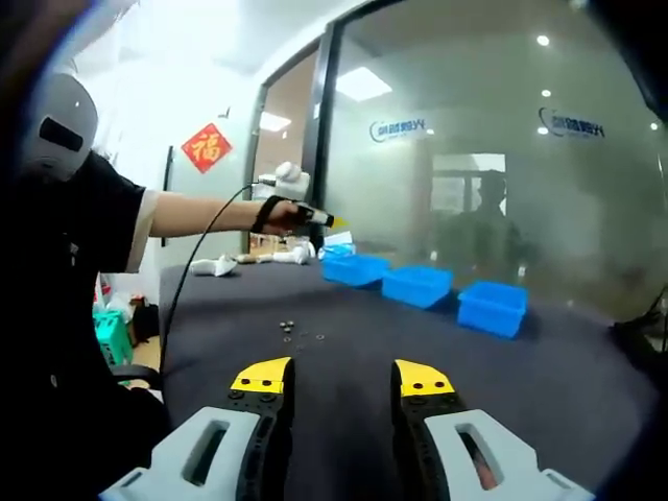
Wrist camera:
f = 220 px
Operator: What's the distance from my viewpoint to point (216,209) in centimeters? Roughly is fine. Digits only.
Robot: 36
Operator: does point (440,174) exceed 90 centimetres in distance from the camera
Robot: no
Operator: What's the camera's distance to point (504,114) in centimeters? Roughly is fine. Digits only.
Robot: 42
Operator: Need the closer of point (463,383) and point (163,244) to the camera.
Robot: point (463,383)
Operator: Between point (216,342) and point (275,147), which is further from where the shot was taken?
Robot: point (275,147)
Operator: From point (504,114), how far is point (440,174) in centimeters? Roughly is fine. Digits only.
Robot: 31
